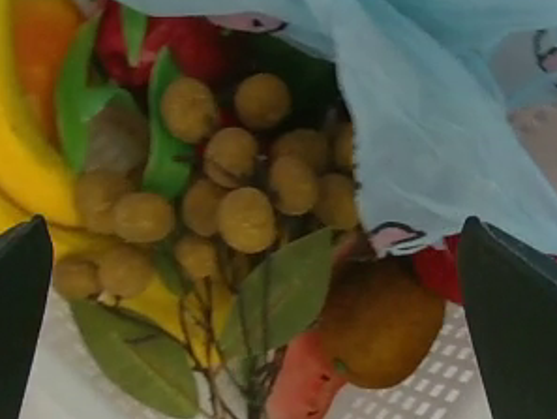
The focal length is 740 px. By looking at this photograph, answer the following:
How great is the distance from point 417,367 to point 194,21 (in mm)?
191

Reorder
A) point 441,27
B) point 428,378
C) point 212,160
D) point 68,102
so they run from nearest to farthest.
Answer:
point 441,27, point 212,160, point 68,102, point 428,378

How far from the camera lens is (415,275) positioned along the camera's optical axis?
34.0 cm

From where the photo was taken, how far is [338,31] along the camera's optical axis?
0.247 m

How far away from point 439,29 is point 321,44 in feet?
0.148

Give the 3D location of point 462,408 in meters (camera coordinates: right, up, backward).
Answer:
(0.075, -0.080, -0.308)

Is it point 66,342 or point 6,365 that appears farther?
point 66,342

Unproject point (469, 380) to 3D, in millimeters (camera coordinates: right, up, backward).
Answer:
(80, -71, -318)

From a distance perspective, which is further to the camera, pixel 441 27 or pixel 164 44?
pixel 164 44

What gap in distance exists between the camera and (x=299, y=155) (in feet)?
0.988

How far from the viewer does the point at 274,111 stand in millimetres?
310

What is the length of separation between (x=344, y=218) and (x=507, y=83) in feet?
0.276

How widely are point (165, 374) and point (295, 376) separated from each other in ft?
0.264

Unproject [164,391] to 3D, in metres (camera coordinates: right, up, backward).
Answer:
(-0.046, -0.072, -0.300)

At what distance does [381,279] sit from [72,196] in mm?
144

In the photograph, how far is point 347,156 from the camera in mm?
306

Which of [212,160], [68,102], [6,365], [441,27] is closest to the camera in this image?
[6,365]

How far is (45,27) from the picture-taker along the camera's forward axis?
366mm

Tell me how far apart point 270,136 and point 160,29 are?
0.076 metres

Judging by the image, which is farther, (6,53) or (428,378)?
(428,378)

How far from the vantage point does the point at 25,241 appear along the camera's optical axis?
13.6cm

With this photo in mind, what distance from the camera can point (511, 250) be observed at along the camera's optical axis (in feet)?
0.414

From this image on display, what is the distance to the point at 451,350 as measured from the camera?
0.352 m
